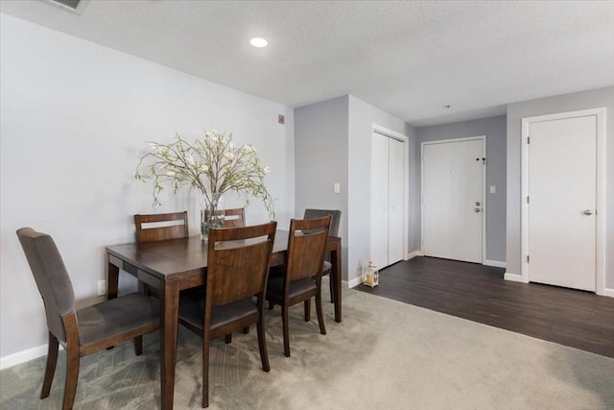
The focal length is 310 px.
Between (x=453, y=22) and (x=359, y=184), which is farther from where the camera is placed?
(x=359, y=184)

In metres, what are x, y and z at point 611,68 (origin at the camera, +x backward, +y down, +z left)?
(-2.79, -1.24, -2.78)

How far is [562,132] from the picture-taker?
351 cm

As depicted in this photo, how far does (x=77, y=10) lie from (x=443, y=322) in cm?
349

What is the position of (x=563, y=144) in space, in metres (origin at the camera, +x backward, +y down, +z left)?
(-3.51, -0.69, -2.95)

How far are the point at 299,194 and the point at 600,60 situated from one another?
10.4ft

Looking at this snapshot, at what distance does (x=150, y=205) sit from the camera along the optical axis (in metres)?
2.66

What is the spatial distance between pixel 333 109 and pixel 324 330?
248 cm

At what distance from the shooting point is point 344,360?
2.03m

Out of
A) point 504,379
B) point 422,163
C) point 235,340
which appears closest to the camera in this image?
point 504,379

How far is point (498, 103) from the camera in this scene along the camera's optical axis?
3.80m

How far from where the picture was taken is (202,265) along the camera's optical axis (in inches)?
65.2

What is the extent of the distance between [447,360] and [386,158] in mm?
2865

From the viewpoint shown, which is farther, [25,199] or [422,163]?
[422,163]

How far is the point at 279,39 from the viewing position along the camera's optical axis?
7.35 ft

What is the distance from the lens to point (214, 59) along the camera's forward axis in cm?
258

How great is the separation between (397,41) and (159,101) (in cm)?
205

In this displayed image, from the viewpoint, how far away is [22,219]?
2.03 metres

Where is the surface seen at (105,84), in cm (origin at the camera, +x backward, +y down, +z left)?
(-238, -93, 157)

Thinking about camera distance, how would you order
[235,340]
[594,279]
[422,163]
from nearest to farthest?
[235,340], [594,279], [422,163]

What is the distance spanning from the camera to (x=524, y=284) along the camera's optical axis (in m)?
3.69

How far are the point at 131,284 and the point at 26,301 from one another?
652mm

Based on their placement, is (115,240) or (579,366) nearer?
(579,366)
